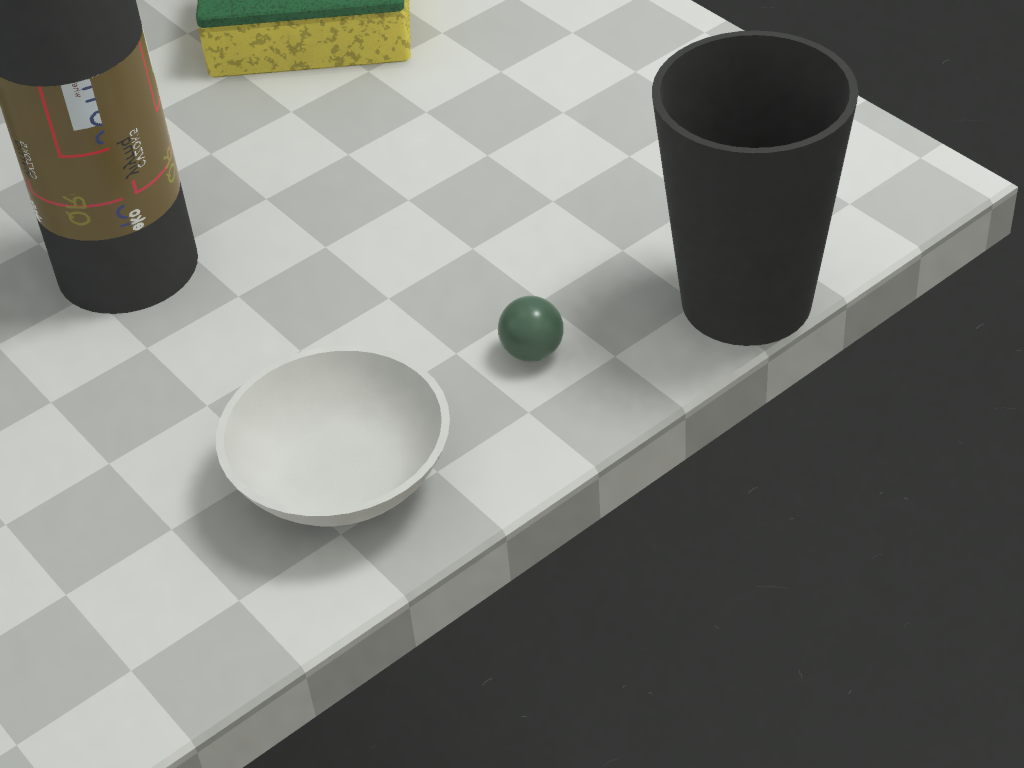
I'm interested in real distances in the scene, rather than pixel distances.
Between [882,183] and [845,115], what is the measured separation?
0.141m

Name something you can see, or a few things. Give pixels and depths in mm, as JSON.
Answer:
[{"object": "cup", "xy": [751, 195], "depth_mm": 655}, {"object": "bowl", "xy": [333, 434], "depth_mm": 695}]

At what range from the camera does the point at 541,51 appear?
2.852ft

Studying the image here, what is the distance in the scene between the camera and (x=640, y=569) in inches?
61.89

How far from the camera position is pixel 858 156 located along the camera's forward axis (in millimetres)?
799

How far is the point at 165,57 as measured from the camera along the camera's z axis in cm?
88.6

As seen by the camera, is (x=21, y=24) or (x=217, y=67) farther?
(x=217, y=67)

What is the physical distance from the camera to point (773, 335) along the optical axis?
0.717 metres

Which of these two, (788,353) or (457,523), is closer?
(457,523)

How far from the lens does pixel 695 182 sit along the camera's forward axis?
26.04 inches

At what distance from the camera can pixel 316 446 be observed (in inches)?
27.20

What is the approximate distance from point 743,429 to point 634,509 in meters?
0.139

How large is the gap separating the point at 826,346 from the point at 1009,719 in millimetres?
797

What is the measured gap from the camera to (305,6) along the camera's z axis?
0.847m

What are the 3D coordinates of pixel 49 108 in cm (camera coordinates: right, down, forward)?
(-17.3, -10.3, 68.3)

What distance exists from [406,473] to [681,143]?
15.7 cm

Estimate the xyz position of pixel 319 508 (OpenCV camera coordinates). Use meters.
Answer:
(-0.070, 0.046, 0.669)

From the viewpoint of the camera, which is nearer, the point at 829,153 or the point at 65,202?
the point at 829,153
